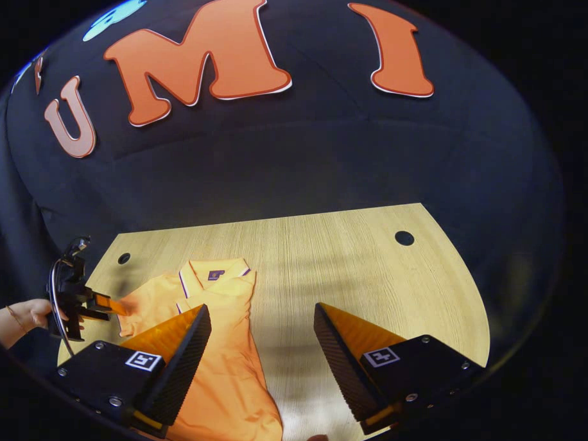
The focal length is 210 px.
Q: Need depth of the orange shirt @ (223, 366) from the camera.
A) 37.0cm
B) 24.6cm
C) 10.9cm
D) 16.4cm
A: B) 24.6cm
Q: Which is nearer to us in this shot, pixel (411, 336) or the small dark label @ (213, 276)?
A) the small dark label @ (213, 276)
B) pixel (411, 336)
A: B) pixel (411, 336)
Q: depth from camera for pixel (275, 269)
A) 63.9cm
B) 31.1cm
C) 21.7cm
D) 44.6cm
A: D) 44.6cm
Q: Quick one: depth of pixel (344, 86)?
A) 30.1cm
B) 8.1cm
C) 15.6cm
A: A) 30.1cm
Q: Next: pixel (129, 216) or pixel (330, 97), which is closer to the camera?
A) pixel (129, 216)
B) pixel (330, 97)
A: B) pixel (330, 97)
